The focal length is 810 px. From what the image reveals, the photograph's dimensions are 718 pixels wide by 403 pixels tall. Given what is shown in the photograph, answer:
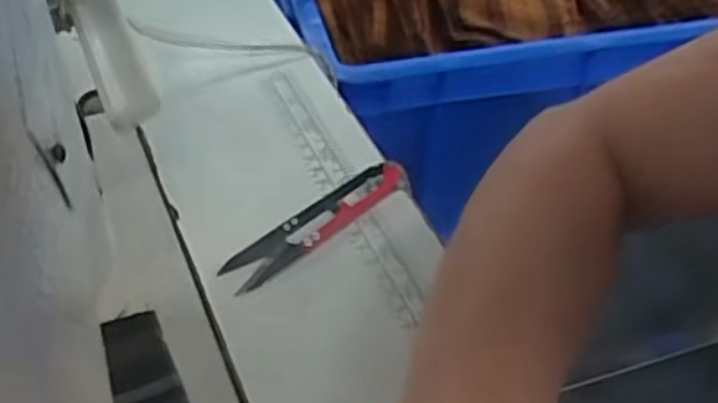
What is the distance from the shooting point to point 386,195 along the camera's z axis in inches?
15.61

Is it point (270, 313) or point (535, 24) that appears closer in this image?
point (270, 313)

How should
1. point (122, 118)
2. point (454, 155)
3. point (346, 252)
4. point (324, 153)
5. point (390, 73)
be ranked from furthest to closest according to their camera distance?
point (454, 155) → point (390, 73) → point (324, 153) → point (346, 252) → point (122, 118)

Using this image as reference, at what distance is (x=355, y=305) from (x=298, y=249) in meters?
0.040

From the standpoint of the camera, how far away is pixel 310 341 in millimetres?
330

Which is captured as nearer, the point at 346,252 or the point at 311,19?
the point at 346,252

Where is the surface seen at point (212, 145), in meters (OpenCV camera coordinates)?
(-0.078, -0.030, 0.428)

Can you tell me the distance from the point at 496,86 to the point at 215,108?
9.38 inches

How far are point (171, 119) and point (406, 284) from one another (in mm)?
160

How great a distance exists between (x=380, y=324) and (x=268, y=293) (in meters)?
0.052

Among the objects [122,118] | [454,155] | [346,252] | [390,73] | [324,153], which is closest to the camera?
[122,118]

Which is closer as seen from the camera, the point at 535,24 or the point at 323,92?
the point at 323,92

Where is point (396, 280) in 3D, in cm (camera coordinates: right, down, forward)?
(1.6, 3.6, 36.3)

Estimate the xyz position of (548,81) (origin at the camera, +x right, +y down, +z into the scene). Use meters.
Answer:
(0.141, -0.089, 0.617)

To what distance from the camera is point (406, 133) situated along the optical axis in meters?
0.603

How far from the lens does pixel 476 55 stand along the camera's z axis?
22.76 inches

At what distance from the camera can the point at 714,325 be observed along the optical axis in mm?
1163

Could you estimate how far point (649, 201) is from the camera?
0.324 metres

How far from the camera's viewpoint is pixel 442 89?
585 mm

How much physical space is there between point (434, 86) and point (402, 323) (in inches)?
10.67

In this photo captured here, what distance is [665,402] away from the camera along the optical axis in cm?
125.6

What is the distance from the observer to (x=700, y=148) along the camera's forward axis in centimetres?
31.9

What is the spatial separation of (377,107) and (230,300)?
0.264 m
